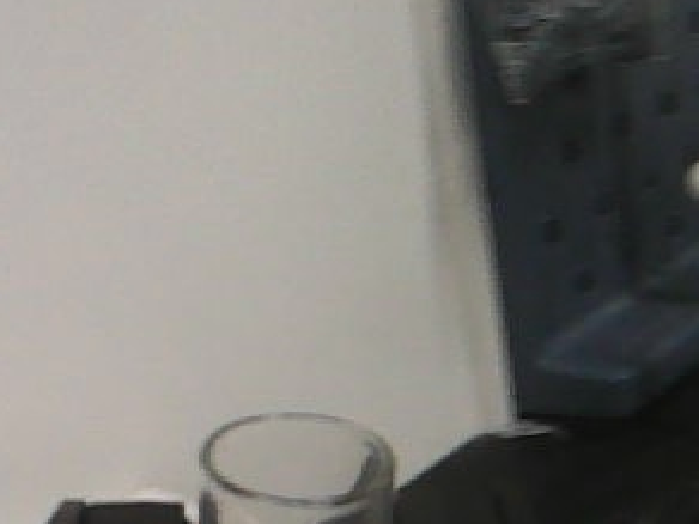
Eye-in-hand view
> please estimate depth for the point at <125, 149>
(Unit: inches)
27.7 inches
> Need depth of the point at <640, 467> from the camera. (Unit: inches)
34.2 inches
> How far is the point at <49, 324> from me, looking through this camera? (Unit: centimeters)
67.7 centimeters
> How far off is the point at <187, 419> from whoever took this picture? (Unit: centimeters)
75.9 centimeters
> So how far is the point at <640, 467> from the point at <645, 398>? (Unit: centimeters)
7.2 centimeters
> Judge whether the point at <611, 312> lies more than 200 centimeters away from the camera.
no
